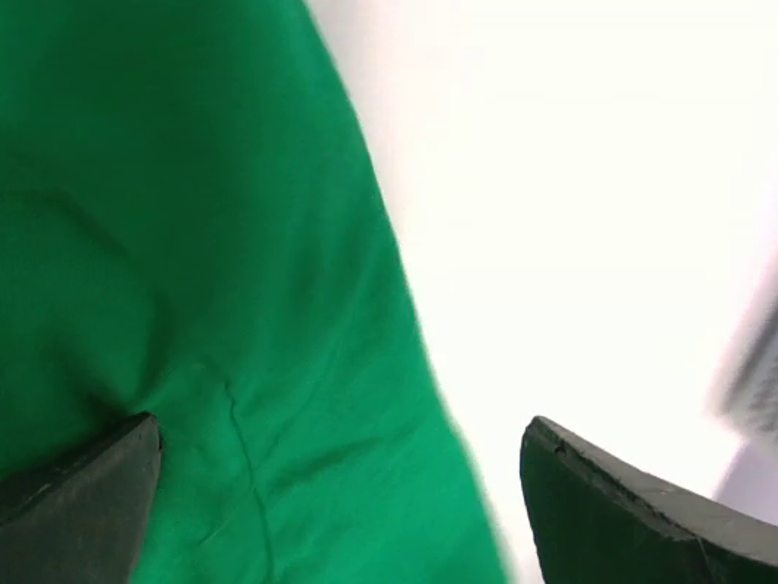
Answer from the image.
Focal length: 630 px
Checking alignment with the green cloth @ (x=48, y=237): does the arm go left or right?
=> left
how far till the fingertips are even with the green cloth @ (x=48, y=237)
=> 0.012 m
